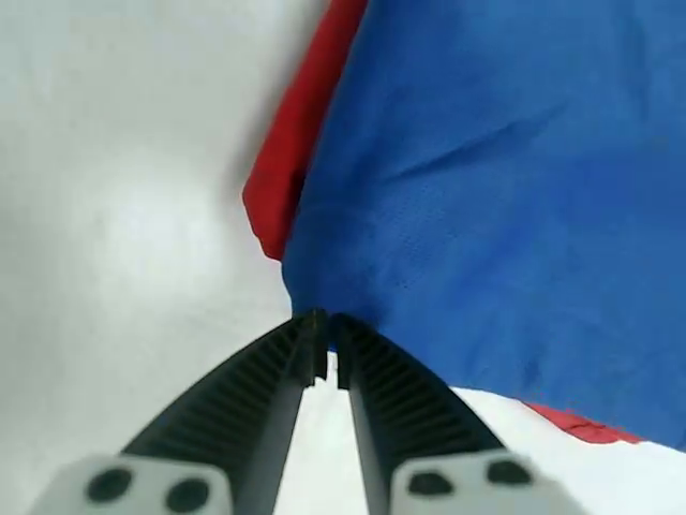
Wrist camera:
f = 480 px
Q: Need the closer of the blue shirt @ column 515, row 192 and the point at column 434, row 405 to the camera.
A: point at column 434, row 405
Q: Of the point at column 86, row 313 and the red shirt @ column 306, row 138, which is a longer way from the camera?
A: point at column 86, row 313
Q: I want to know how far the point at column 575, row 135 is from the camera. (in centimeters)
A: 11.8
